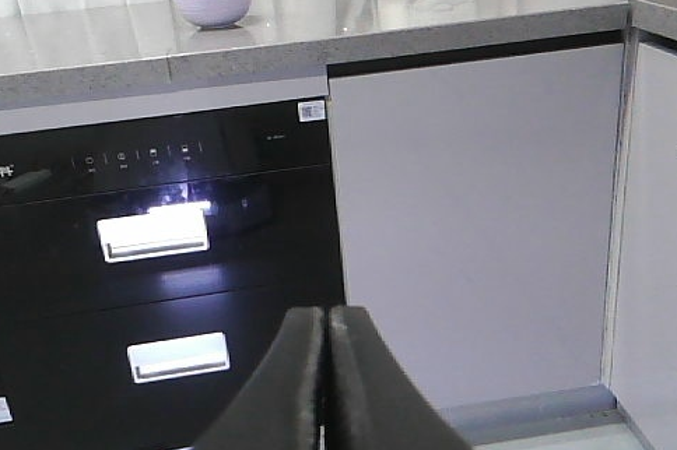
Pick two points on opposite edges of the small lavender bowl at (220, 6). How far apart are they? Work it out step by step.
Real span ~ 11.2 cm
Edge pixels: (179, 6), (249, 6)
Span in the image = 249 - 179 = 70 px
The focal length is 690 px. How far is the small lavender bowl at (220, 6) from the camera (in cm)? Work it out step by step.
Depth = focal length * real span / span in the image = 690 * 11.2 / 70 = 110.4 cm
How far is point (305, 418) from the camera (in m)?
0.083
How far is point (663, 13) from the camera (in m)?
0.965
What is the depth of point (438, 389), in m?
1.302
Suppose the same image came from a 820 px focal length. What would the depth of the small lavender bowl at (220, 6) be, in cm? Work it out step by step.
Depth = focal length * real span / span in the image = 820 * 11.2 / 70 = 131.2 cm
